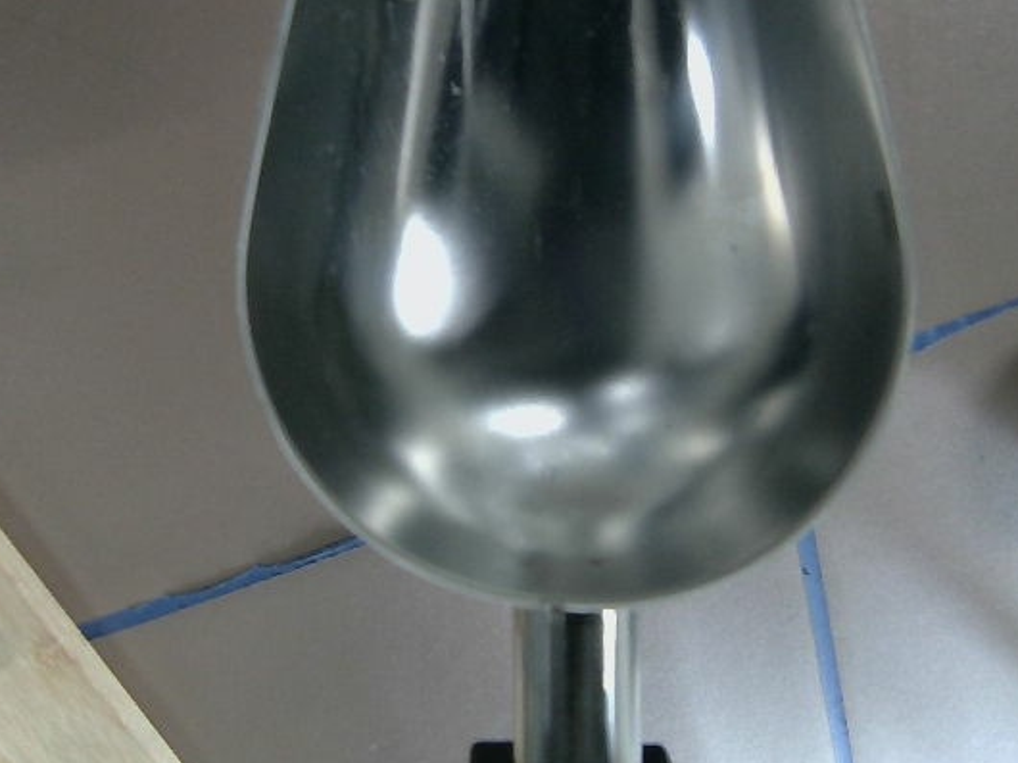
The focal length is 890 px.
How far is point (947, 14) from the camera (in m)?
0.367
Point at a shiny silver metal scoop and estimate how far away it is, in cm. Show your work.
Position in the image: (575, 289)
Opposite edges: (248, 233), (897, 233)
Span in pixels = 897 - 248 = 649 px
Real span ≈ 10.4 cm
Distance = focal length · real span / span in pixels = 890 · 10.4 / 649 = 14.3 cm
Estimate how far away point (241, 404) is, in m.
0.371
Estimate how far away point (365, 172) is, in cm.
13.8
